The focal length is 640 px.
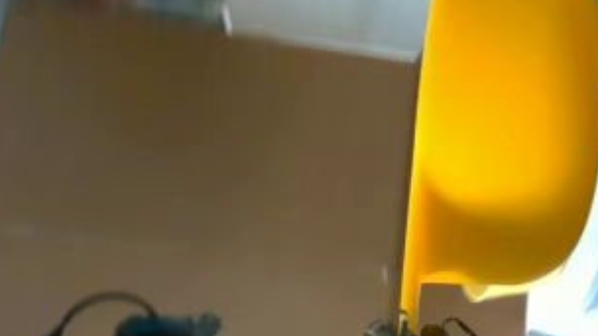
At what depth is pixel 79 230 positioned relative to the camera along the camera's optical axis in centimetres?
119.6

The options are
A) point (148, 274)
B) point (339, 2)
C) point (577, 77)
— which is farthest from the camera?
point (148, 274)

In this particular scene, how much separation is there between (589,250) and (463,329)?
37.8 centimetres

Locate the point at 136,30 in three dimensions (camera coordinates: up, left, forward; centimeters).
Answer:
(25.5, 29.1, 122.8)

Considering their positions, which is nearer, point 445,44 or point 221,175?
point 445,44

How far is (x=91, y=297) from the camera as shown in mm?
1182

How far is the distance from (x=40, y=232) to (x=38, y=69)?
0.288m

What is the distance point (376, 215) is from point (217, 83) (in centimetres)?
38.1

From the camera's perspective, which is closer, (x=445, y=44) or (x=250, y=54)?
(x=445, y=44)

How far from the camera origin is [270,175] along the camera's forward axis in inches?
46.97

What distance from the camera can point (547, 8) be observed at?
93mm

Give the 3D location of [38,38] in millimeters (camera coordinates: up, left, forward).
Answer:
(236, 459, 1231)

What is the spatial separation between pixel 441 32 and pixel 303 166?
1.101 metres

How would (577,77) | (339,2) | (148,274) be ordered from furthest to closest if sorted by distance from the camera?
(148,274) → (339,2) → (577,77)

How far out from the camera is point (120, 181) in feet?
3.941

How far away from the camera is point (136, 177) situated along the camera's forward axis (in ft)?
3.938

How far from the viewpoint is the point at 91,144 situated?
1.210 meters

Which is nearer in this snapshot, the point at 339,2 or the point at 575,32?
the point at 575,32

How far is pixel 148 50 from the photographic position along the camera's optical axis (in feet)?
4.016

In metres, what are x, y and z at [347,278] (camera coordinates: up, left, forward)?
(-0.198, -0.092, 1.176)

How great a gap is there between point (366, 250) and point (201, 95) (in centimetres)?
41.5

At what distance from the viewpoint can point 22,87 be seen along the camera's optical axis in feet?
4.017

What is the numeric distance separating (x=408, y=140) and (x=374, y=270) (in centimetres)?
24.8
